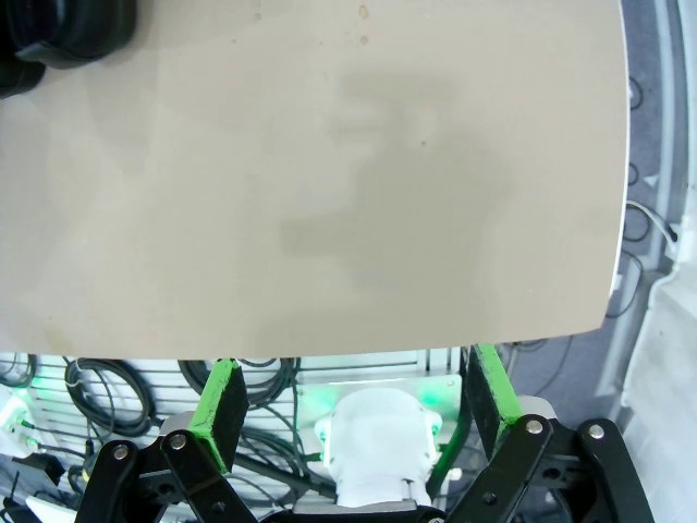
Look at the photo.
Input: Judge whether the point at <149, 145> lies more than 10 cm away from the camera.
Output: yep
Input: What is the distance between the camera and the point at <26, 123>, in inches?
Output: 10.7 in
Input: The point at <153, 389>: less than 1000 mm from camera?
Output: yep
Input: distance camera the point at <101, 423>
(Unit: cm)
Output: 59.0 cm
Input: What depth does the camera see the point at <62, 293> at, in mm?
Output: 341 mm
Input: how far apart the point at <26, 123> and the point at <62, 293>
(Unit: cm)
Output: 18.2 cm
